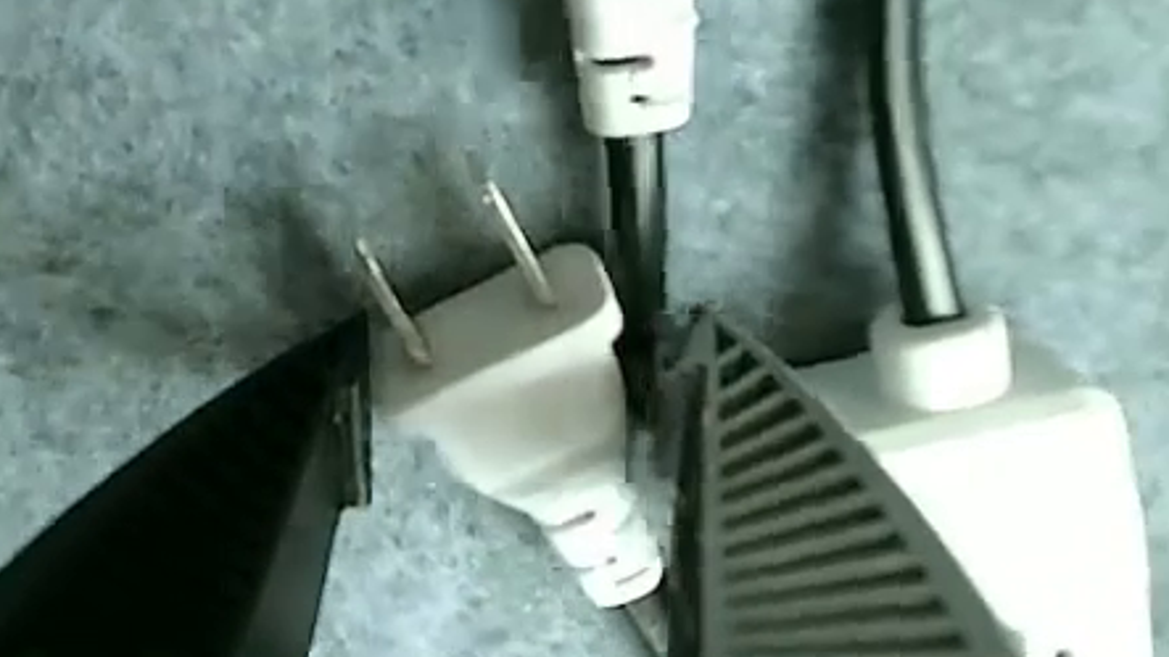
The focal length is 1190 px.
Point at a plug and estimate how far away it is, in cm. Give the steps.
Pixel: (502, 346)
Opposite edges: (392, 422), (621, 385)
Size in the image = sqrt((621 - 392)**2 + (422 - 385)**2) = 232 px
Physical size ~ 2.2 cm
Depth = focal length * physical size / size in the image = 1190 * 2.2 / 232 = 11.3 cm
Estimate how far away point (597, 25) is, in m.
0.097
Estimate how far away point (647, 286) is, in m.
0.112
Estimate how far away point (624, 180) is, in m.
0.107
